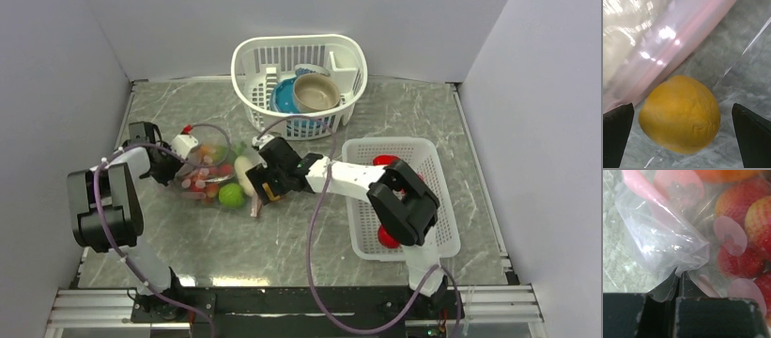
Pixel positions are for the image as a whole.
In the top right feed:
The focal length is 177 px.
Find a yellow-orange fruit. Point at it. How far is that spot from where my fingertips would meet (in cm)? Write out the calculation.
Where the fingertips would meet: at (681, 107), depth ≈ 14.9 cm
Yellow-orange fruit: at (680, 113), depth ≈ 11.8 cm
Ahead = object depth - fingertip depth = 11.8 - 14.9 = -3.1 cm
Right of the fingertips ≈ 0.0 cm
Down from the fingertips ≈ 0.0 cm
Total distance = √(ahead² + right² + down²) = √((-3.1)² + 0.0² + 0.0²) = 3.1 cm
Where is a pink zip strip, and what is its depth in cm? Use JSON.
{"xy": [693, 32], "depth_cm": 15.7}
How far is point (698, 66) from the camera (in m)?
0.164
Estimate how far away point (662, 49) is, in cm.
16.3
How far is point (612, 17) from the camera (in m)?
0.159
